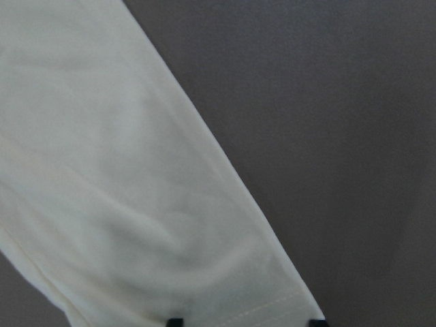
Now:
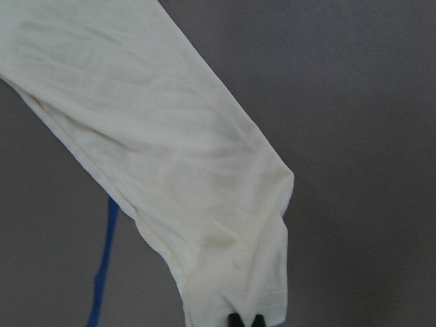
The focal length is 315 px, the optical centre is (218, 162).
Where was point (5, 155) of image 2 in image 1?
out of view
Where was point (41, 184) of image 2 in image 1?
out of view
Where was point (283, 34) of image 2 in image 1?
out of view
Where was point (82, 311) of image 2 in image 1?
out of view
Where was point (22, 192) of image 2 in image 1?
out of view
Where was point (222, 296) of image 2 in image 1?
out of view
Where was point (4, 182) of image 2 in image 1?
out of view
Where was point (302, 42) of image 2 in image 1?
out of view
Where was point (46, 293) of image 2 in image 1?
out of view
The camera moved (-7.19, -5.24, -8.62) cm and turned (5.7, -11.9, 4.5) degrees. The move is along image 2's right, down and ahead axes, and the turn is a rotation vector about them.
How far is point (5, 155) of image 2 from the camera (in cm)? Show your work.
In image 1: out of view, so can't triangulate
Depth ≈ 29.7 cm
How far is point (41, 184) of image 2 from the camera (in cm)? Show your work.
In image 1: out of view, so can't triangulate
Depth ≈ 28.9 cm
